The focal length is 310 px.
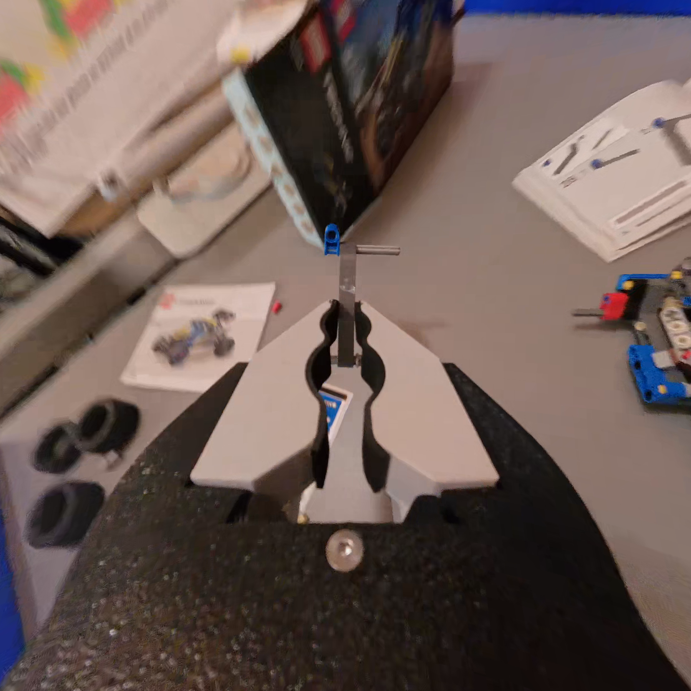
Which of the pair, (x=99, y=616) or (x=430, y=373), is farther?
(x=430, y=373)

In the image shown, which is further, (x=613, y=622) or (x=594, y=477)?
(x=594, y=477)

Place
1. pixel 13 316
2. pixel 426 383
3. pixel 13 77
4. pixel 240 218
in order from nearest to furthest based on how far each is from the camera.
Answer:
pixel 426 383 < pixel 13 77 < pixel 240 218 < pixel 13 316

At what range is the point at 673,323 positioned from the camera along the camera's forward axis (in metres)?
0.152

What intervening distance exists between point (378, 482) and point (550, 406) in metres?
0.147

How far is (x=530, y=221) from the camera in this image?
230 mm

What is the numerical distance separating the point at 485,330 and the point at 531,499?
0.161m

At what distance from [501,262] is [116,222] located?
488 mm

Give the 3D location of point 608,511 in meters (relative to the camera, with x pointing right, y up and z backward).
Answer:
(0.126, -0.079, -0.149)

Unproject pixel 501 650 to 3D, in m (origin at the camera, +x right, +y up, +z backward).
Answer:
(0.020, -0.040, -0.041)

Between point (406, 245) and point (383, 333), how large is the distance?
0.173m

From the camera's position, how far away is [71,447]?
0.260 metres

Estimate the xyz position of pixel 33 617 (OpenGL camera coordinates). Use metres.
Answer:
(-0.214, -0.185, -0.220)

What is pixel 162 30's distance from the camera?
8.89 inches

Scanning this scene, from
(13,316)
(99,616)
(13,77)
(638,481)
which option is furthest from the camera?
(13,316)

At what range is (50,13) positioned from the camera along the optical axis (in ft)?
0.665

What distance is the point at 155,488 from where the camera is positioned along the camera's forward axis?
0.209ft

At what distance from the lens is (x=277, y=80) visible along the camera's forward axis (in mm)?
172

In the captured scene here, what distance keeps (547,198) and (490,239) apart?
2.08 inches

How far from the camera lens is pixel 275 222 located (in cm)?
32.4

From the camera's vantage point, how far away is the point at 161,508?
2.38 inches

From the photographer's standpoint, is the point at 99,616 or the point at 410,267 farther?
the point at 410,267

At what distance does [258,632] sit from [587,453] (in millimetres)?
182
